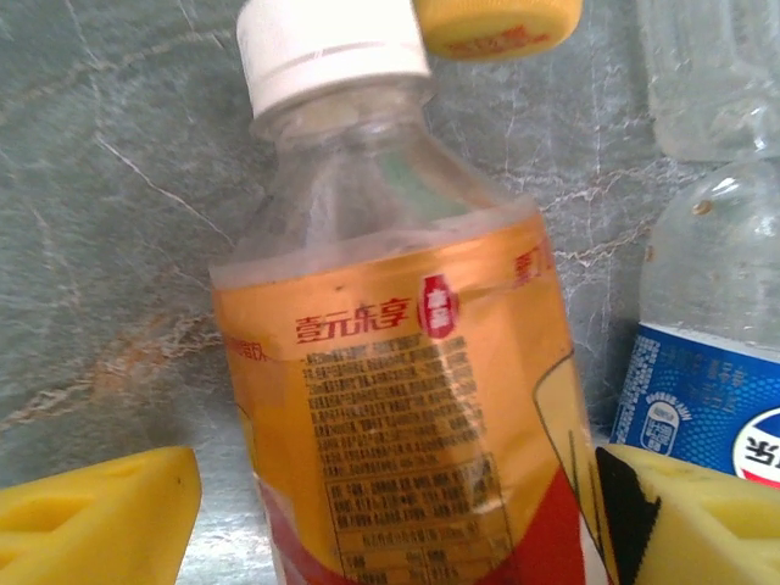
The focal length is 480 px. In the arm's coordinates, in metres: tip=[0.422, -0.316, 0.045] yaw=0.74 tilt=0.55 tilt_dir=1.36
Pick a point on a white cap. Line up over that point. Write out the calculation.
White cap: at (301, 45)
Going straight down, the gripper lands at: (390, 471)
Gap right in the image ≈ -0.016 m
Gap up in the image ≈ 0.074 m
Image right, in the arm's axes = (cos(yaw), sin(yaw)) = (cos(0.74), sin(0.74)) = (0.738, 0.674)
Image up, in the arm's axes = (-sin(yaw), cos(yaw)) = (-0.674, 0.738)
Move = gap right × image right + gap up × image up = -0.016 × (0.738, 0.674) + 0.074 × (-0.674, 0.738) = (-0.062, 0.044) m
Goal = tip + move = (0.422, -0.316) + (-0.062, 0.044) = (0.360, -0.272) m
Length of the move = √((-0.062)² + 0.044²) = 0.076 m
Lined up already (within 0.02 m)? 0.076 ≥ 0.02, so no
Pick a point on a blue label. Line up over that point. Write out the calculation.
Blue label: at (700, 402)
Going straight down, the gripper lands at: (390, 471)
Gap right in the image ≈ 0.076 m
Gap up in the image ≈ 0.003 m
Image right, in the arm's axes = (cos(yaw), sin(yaw)) = (cos(0.74), sin(0.74)) = (0.738, 0.674)
Image up, in the arm's axes = (-sin(yaw), cos(yaw)) = (-0.674, 0.738)
Move = gap right × image right + gap up × image up = 0.076 × (0.738, 0.674) + 0.003 × (-0.674, 0.738) = (0.054, 0.053) m
Goal = tip + move = (0.422, -0.316) + (0.054, 0.053) = (0.476, -0.263) m
Length of the move = √(0.054² + 0.053²) = 0.076 m
Lined up already (within 0.02 m)? 0.076 ≥ 0.02, so no
